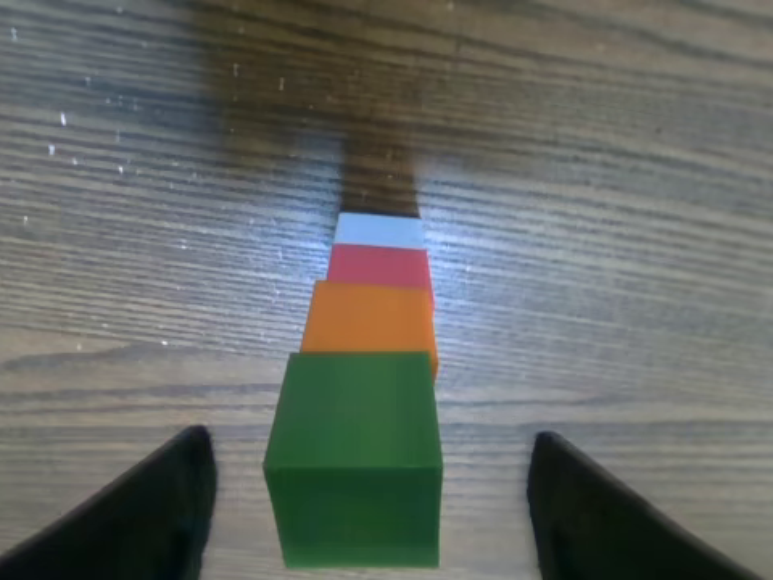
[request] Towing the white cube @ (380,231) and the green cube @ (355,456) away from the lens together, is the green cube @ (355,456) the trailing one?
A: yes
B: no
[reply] A
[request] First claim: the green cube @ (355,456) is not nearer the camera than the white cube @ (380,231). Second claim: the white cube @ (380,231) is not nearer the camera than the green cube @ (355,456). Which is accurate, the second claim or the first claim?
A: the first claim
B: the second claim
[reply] B
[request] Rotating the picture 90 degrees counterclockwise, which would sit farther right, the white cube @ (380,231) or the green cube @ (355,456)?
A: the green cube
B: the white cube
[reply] A
